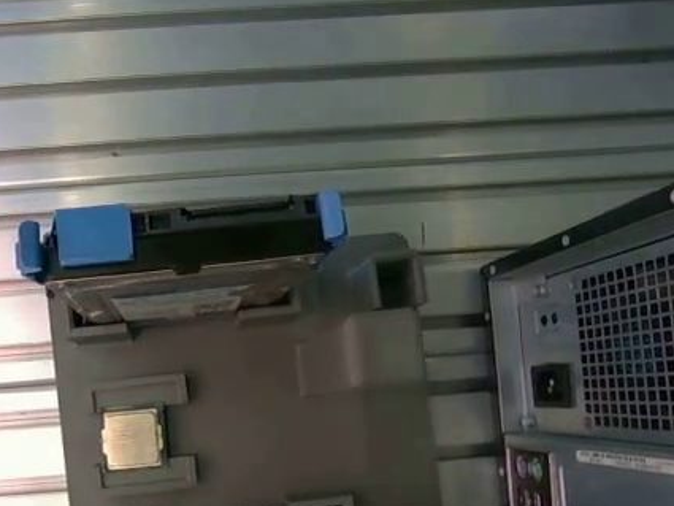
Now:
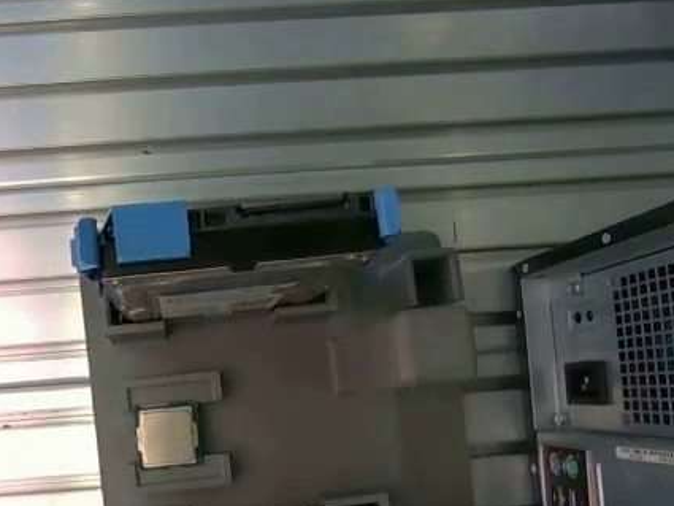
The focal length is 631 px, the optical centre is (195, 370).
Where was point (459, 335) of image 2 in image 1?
[410, 338]
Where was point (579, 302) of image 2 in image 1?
[545, 304]
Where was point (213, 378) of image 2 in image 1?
[178, 380]
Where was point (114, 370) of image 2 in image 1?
[80, 372]
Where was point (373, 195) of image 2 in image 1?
[317, 198]
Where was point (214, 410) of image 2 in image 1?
[180, 412]
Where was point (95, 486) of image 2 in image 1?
[62, 488]
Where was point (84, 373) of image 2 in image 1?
[52, 375]
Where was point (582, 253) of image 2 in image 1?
[545, 254]
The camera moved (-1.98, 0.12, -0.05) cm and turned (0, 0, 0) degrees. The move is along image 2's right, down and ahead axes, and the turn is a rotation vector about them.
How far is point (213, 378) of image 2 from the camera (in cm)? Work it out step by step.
Same point in image 1: (178, 380)
Lens distortion: small
Corrected for the turn = (178, 380) rotated by (0, 0, 0) degrees = (178, 380)
Disparity in x = 178 − 213 = -35 px
Pixels from centre = 178 − 195 = -17 px
Depth = (focal length × move right − pixels from centre × move ahead) ÷ disparity = (631 × (-1.98) − (-17) × (-0.05)) ÷ (-35) = (-1249.38 − 0.85) ÷ (-35) = -1250.23 ÷ (-35) = 35.7 cm
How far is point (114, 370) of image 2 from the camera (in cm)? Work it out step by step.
Same point in image 1: (80, 372)
Lens distortion: small
Corrected for the turn = (80, 372) rotated by (0, 0, 0) degrees = (80, 372)
Disparity in x = 80 − 114 = -34 px
Pixels from centre = 80 − 195 = -115 px
Depth = (focal length × move right − pixels from centre × move ahead) ÷ disparity = (631 × (-1.98) − (-115) × (-0.05)) ÷ (-34) = (-1249.38 − 5.75) ÷ (-34) = -1255.13 ÷ (-34) = 36.9 cm
